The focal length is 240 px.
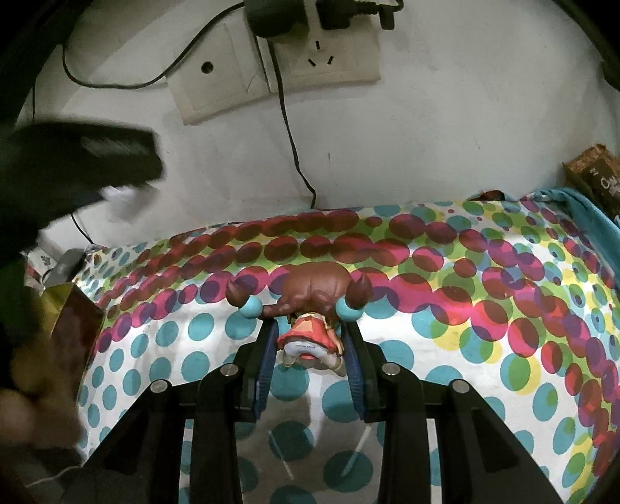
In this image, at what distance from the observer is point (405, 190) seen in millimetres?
205

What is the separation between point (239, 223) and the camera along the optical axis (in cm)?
23.9

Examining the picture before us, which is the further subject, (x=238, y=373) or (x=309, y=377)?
(x=309, y=377)

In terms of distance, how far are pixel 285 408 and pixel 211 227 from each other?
0.208m

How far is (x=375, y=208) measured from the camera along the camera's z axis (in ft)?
0.691

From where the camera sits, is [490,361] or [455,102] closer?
[490,361]

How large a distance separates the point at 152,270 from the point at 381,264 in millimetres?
232

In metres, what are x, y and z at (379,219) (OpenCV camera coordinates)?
(0.062, -0.039, 0.199)

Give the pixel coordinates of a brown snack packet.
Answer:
[597, 175]

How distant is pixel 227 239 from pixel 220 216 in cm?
3.8

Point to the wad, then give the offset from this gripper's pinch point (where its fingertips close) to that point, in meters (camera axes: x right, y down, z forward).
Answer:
[124, 198], offset (-0.233, -0.118, 0.096)

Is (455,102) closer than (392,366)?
No

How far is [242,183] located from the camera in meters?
0.214

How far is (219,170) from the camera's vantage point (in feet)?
0.668

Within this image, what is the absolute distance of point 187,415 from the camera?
60 mm

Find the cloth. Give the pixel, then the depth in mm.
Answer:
(465,310), 126 mm

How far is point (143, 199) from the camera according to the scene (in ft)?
0.749

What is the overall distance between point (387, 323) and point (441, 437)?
8.5 centimetres

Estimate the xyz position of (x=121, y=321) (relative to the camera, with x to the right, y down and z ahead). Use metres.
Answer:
(-0.191, 0.059, 0.182)

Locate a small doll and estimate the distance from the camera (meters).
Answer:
(314, 287), 0.108 meters

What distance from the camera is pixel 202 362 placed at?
141 millimetres
